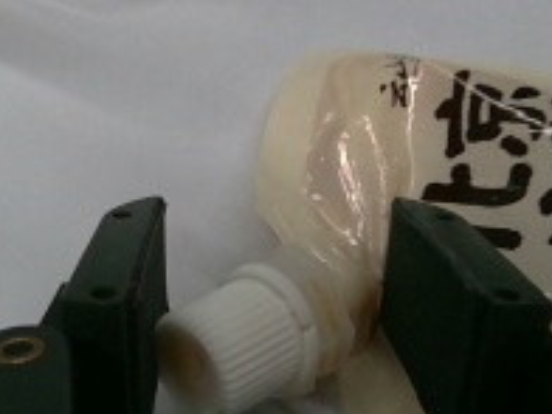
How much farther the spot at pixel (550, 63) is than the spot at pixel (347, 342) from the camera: 6 cm.
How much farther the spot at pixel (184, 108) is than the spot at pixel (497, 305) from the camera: 7 cm.
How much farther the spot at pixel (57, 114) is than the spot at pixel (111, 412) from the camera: 7 cm.
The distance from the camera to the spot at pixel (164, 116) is 14 cm.
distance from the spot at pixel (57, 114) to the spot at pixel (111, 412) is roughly 9 cm
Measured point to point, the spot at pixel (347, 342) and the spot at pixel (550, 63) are 9 cm apart.
